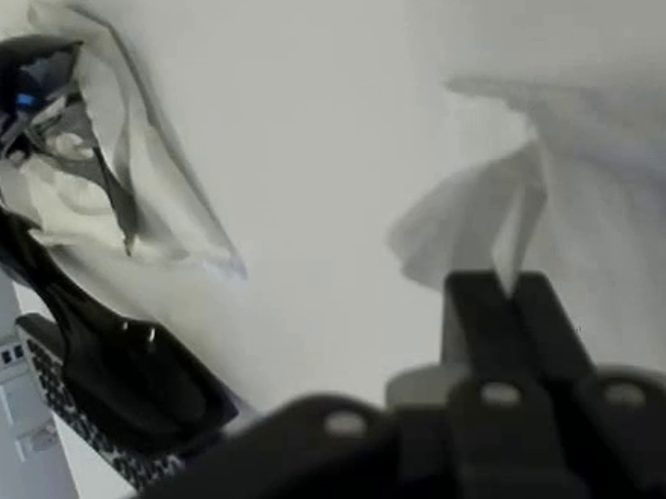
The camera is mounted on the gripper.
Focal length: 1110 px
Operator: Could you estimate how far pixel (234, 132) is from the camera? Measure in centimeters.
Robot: 31.5 centimeters
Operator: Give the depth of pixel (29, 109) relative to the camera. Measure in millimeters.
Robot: 378 millimeters
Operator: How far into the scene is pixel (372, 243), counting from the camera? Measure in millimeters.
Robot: 275 millimeters
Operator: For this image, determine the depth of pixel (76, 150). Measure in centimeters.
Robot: 39.3 centimeters
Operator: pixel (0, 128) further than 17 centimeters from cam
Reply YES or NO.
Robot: YES
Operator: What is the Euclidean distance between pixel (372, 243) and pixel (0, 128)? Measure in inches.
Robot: 6.8 inches
